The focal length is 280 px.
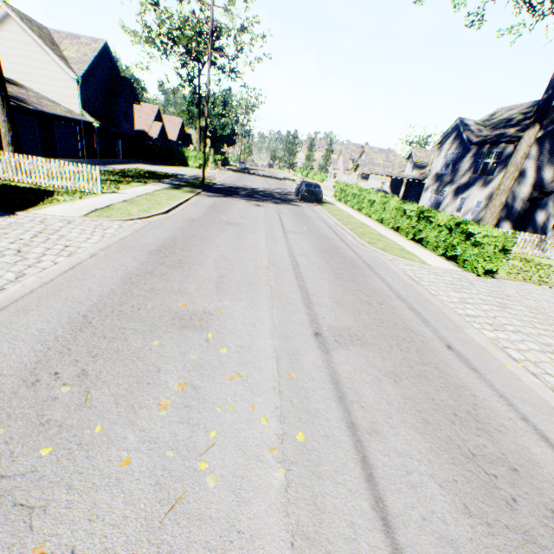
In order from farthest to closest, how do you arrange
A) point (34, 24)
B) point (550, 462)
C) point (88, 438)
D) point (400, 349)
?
point (34, 24) → point (400, 349) → point (550, 462) → point (88, 438)

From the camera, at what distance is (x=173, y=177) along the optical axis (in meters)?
25.5

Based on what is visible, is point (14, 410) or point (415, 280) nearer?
point (14, 410)

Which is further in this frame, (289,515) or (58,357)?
(58,357)

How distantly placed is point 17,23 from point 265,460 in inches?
1501

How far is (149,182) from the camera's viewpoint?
66.0 feet

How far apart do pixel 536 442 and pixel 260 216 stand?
42.8 ft

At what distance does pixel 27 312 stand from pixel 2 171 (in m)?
13.2

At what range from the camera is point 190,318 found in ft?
16.3

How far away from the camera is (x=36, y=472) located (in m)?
2.43

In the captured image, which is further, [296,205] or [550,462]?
[296,205]

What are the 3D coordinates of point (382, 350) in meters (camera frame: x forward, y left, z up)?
(5.02, -1.90, -1.32)

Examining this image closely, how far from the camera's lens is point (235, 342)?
4562 millimetres

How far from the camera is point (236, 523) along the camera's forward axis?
232 centimetres

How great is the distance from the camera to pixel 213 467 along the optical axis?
271 cm

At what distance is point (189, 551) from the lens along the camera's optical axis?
211 centimetres

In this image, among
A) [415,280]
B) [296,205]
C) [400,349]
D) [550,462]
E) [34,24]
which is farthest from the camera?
[34,24]

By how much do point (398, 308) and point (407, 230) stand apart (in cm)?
1006

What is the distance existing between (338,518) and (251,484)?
83 cm

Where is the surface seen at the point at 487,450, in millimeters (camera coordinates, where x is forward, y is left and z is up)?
(3373, -2567, -2113)

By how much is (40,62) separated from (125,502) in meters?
36.4

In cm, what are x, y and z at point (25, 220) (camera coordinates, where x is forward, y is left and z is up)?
(836, 759, 171)

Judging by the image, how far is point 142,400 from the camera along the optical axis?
3.27 m
